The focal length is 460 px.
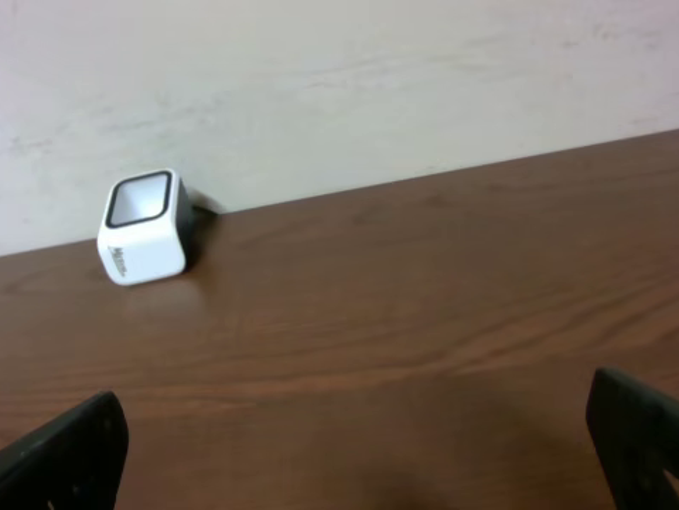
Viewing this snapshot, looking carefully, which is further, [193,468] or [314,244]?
[314,244]

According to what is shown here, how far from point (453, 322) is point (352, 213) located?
22.6 cm

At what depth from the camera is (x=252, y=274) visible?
0.47m

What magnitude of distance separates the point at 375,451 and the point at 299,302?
0.558ft

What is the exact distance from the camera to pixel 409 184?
0.57m

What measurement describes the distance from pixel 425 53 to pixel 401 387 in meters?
0.37

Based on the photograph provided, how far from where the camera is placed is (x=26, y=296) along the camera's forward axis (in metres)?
0.53

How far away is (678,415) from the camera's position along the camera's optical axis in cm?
7.1

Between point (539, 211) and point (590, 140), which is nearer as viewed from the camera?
point (539, 211)

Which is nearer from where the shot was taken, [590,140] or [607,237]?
[607,237]

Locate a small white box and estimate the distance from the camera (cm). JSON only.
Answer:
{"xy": [146, 228], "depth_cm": 47.1}

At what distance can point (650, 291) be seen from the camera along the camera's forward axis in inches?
13.34

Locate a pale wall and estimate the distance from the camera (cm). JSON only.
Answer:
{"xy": [347, 58], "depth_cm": 50.9}

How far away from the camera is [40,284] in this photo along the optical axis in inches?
21.71

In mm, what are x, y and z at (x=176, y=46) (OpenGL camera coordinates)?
(-180, 230, -504)

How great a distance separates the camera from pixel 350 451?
27.8 centimetres

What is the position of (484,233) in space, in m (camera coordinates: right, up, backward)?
(0.143, 0.022, -0.450)

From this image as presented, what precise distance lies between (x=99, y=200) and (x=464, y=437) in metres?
0.55

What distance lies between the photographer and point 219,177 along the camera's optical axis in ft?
1.93
